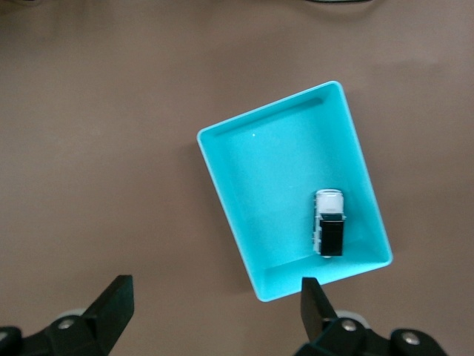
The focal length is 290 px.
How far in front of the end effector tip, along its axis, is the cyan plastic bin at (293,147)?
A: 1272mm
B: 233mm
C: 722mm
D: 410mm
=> D
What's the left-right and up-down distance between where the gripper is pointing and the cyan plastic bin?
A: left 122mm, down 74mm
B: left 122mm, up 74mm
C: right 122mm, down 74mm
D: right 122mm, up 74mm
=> D
